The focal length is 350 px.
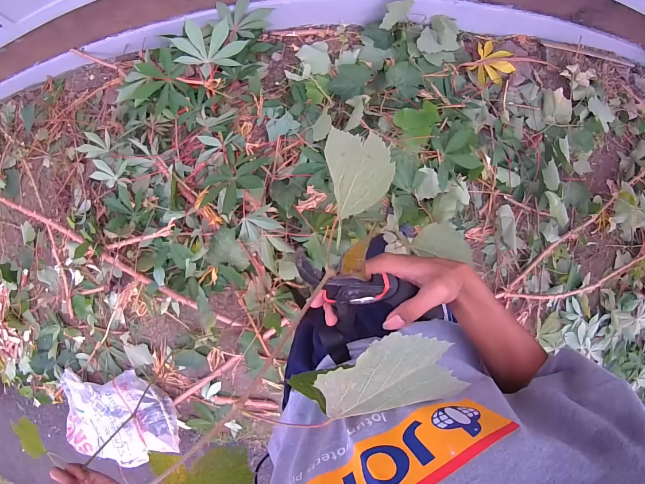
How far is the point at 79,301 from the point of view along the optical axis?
136.7 cm

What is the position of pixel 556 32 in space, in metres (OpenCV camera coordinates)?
(1.111, -0.941, 1.148)

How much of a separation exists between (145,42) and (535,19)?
169.5cm

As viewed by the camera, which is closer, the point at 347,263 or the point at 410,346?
the point at 410,346

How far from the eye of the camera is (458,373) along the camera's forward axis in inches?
13.16

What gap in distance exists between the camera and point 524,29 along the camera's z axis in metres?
1.193

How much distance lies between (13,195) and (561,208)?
2672 mm

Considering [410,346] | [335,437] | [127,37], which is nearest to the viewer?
[410,346]

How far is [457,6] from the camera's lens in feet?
3.631

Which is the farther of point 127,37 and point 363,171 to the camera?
point 127,37

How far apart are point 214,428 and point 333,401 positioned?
148.5cm

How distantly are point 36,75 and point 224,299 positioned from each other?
1.498 m

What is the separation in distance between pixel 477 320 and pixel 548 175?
1194 millimetres

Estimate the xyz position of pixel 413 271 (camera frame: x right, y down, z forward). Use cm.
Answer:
(8.8, 2.8, 33.3)

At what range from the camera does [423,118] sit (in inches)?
47.43

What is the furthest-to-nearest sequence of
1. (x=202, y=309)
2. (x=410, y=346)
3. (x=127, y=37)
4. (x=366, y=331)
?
(x=127, y=37), (x=202, y=309), (x=366, y=331), (x=410, y=346)

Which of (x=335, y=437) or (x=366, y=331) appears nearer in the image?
(x=335, y=437)

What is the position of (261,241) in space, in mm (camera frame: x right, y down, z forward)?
(-230, 0, 1312)

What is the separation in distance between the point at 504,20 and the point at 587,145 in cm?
66.1

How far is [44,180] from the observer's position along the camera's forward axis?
136.7 centimetres

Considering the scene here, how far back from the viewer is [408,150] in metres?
1.269

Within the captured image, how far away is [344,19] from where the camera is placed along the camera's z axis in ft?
4.044

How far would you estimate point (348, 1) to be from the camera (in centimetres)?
108.9
